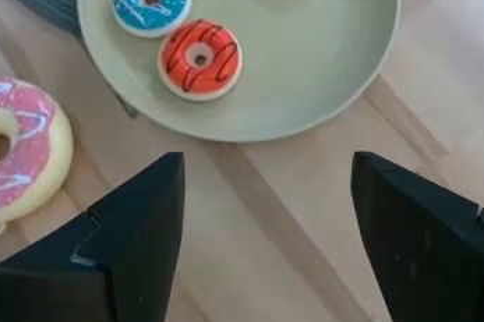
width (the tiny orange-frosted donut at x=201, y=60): 48 millimeters
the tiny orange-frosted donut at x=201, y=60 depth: 276 millimeters
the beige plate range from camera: 296 millimeters
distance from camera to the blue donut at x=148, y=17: 277 millimeters
